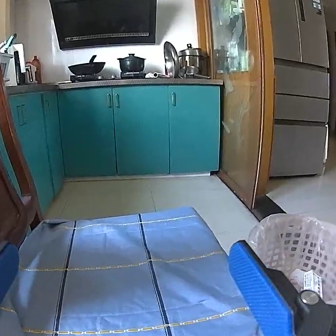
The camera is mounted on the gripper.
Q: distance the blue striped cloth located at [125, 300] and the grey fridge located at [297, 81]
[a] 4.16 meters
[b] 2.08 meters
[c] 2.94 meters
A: [b]
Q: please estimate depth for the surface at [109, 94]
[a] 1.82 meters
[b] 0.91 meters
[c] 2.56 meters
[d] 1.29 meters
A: [a]
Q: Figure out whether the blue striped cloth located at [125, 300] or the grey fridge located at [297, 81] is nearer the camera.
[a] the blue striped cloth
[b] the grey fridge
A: [a]
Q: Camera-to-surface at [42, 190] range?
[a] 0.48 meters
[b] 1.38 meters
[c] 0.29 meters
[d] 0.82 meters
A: [b]
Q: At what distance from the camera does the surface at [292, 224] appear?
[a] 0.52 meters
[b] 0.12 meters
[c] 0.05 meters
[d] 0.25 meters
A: [a]
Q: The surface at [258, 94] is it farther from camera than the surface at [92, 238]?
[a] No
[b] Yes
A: [b]
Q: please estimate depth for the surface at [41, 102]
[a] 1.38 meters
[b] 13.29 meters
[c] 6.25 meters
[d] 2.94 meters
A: [a]
